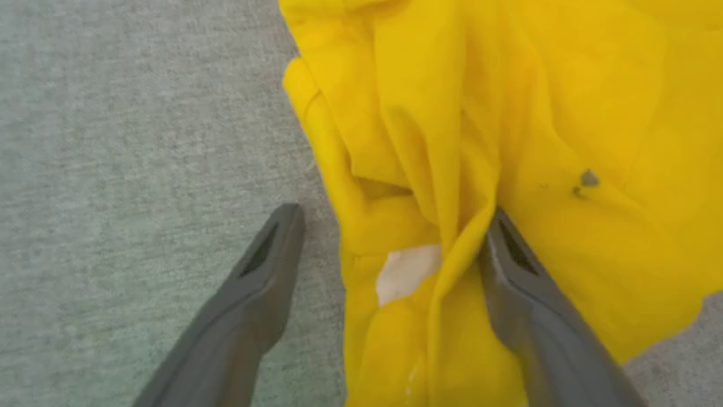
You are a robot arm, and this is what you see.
Q: distance the spot at [105, 387] and the spot at [325, 55]
1. 39 centimeters
2. 8 centimeters
3. 18 centimeters
4. 83 centimeters
A: 2
Q: Camera-to-spot at [132, 369] range?
1. 20 centimeters
2. 10 centimeters
A: 2
Q: Please compute the straight-line distance between the spot at [369, 246] and the spot at [110, 145].
1. 7 centimeters
2. 20 centimeters
3. 12 centimeters
A: 1
Q: Find the depth of the spot at [297, 20].
1. 10 centimeters
2. 15 centimeters
A: 1
